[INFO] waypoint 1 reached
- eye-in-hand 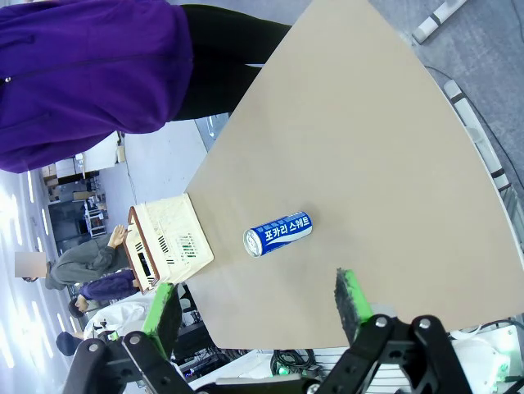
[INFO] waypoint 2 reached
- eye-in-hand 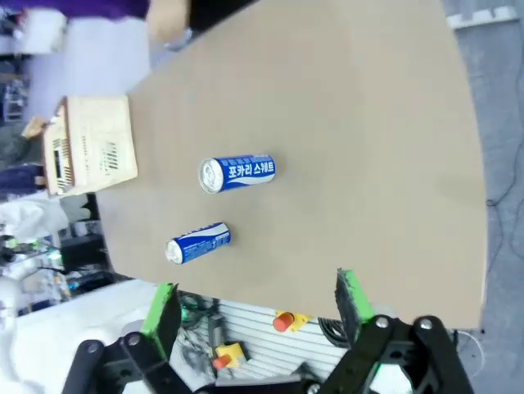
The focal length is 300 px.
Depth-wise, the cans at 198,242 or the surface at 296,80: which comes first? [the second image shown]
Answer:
The surface at 296,80
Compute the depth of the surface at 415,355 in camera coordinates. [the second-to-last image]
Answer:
About 8.8 centimetres
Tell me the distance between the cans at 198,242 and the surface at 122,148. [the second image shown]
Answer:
About 42.7 centimetres
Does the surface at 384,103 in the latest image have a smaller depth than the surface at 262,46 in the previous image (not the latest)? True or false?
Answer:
True
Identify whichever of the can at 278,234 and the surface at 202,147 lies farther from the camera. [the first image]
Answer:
The surface at 202,147
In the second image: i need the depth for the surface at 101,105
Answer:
About 71.2 centimetres
